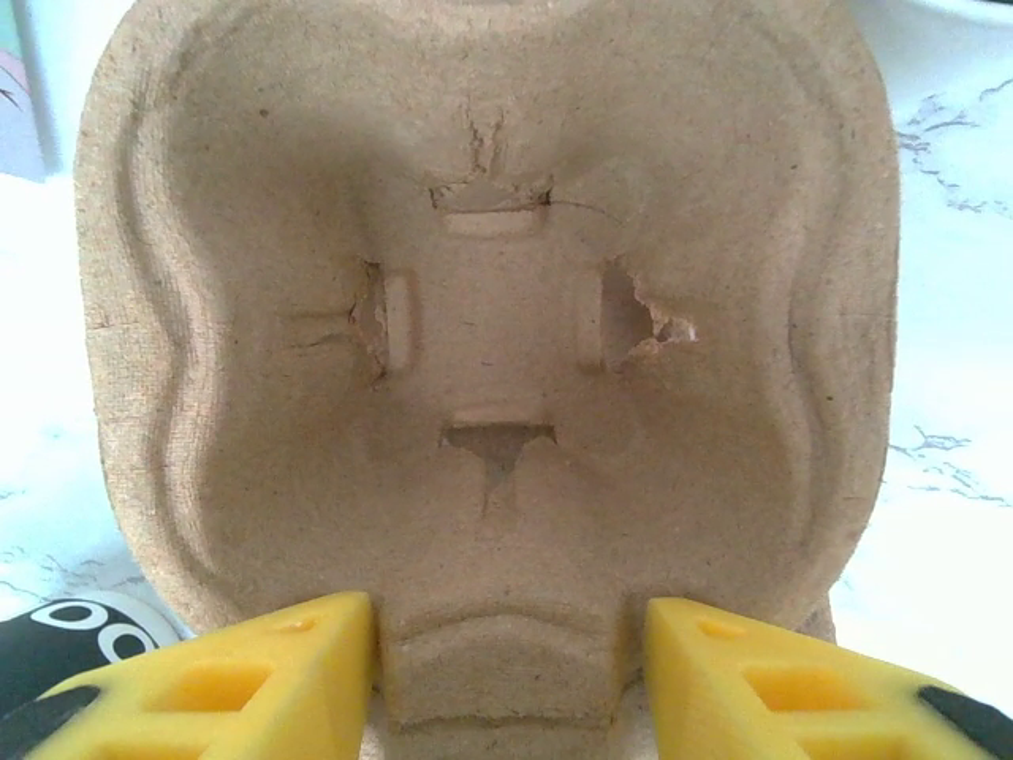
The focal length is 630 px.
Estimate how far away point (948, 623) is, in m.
0.20
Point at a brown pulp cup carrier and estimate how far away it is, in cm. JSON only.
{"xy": [475, 317], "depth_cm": 12.7}
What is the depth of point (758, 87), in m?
0.08
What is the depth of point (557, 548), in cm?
9.1
